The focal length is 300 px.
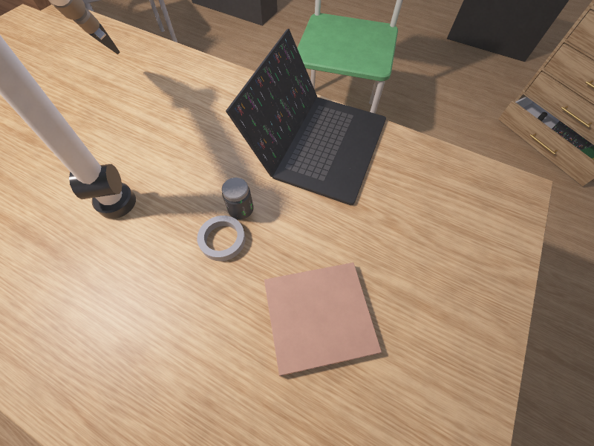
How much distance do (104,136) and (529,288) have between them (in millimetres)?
1158

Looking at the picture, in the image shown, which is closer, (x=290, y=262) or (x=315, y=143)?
(x=290, y=262)

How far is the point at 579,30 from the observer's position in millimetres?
1388

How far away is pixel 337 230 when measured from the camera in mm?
734

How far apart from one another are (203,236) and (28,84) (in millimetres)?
392

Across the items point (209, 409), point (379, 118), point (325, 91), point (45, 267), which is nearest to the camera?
point (209, 409)

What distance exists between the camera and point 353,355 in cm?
58.0

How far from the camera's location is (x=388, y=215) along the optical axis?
29.76 inches

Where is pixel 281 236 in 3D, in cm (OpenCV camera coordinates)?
(-3.7, 3.3, 72.3)

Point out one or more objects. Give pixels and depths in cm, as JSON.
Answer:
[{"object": "box", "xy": [319, 318], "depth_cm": 61.2}, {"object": "jar", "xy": [237, 198], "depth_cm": 66.2}, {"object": "laptop", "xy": [304, 128], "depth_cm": 87.8}]

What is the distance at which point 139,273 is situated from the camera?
2.216 feet

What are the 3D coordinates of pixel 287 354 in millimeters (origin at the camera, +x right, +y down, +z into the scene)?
(-18, 253, 579)

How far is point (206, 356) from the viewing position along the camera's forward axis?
1.955 feet

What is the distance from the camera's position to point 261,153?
749mm

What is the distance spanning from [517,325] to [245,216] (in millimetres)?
638

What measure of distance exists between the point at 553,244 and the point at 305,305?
1451 millimetres

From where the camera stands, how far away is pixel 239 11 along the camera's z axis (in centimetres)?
227.0

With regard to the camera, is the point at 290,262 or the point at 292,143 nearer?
the point at 290,262
